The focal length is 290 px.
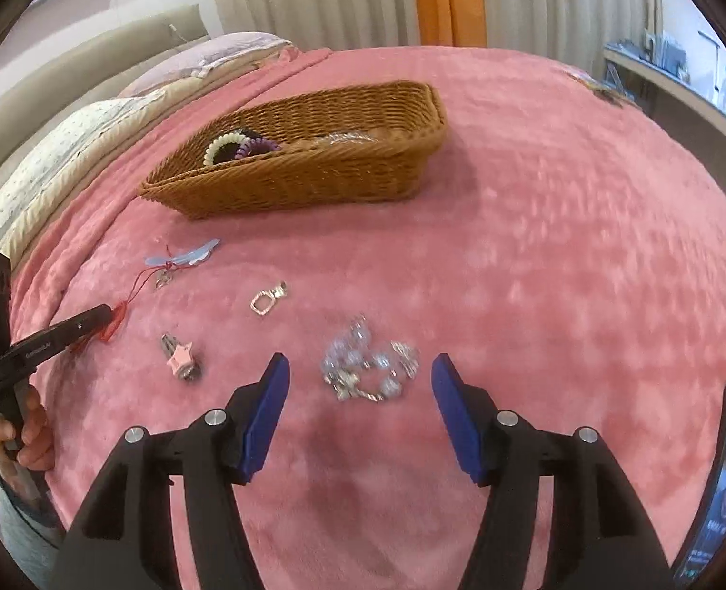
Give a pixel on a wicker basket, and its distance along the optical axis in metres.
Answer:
[316, 171], 0.189 metres

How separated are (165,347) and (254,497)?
0.119 m

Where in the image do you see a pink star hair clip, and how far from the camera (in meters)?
[178,356], 0.150 meters

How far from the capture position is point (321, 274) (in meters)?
0.185

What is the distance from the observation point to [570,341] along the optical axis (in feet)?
0.423

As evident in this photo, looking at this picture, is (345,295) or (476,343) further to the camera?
(345,295)

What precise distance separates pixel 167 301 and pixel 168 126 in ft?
2.087

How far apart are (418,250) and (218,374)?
0.474ft

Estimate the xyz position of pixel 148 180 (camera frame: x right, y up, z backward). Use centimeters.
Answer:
(-21.6, 11.4, -22.1)

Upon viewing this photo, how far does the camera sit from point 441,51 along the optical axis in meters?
0.767

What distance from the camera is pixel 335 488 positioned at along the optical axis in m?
0.108

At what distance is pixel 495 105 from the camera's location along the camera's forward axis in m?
0.340

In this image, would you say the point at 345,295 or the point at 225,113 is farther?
the point at 225,113

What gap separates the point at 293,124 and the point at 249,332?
0.887 feet

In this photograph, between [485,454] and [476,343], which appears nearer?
[485,454]

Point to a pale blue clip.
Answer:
[188,257]

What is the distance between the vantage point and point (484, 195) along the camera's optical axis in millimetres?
209

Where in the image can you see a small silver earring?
(267, 300)

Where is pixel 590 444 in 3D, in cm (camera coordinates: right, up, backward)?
(6.3, -4.2, -5.5)

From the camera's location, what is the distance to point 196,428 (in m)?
0.067

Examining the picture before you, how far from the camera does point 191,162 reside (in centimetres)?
27.5
